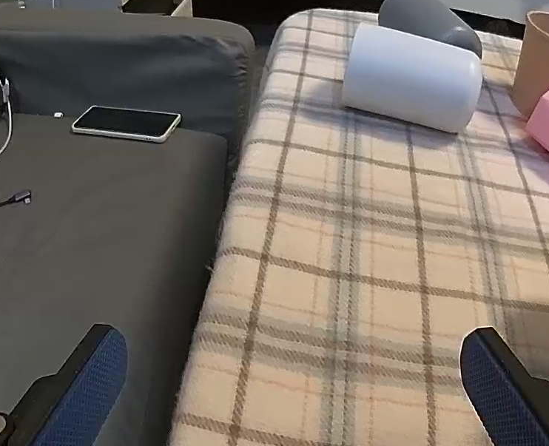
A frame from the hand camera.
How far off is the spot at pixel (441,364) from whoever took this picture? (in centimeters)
21.6 cm
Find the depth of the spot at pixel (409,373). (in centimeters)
21.3 cm
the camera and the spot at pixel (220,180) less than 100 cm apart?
yes
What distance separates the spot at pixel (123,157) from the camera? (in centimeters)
61.1 cm
